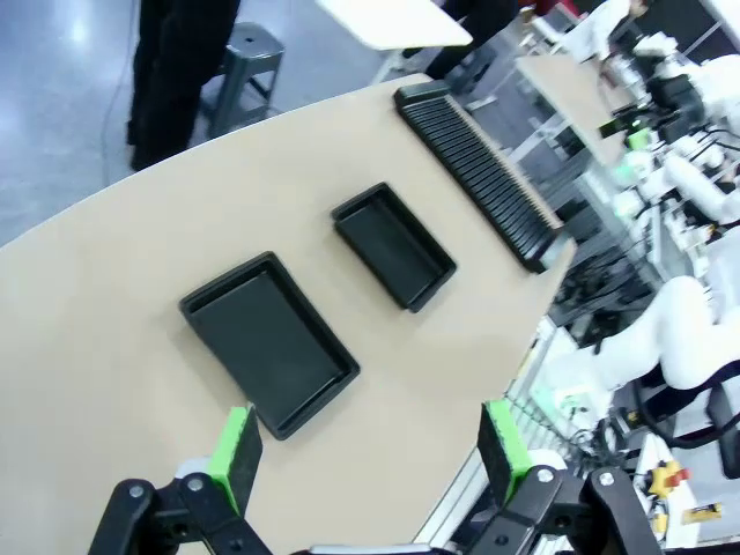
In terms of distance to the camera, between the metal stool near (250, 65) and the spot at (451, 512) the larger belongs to the metal stool near (250, 65).
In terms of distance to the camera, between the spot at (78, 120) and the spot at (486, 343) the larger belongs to the spot at (78, 120).
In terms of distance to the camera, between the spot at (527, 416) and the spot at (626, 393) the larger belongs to the spot at (626, 393).
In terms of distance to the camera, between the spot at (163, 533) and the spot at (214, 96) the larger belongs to the spot at (214, 96).
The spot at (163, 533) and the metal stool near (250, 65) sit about 161.1 cm from each other.
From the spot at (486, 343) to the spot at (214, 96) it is 161.7 cm.
